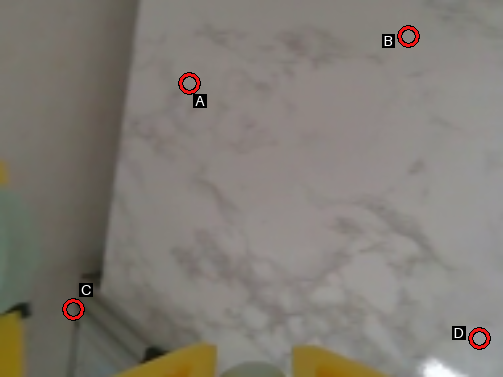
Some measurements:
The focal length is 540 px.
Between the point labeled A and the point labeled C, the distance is 42.3cm.
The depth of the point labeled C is 83.5cm.
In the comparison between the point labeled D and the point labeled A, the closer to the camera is the point labeled D.
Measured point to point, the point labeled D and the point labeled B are 22.7cm apart.
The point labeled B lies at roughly 41.2cm from the camera.
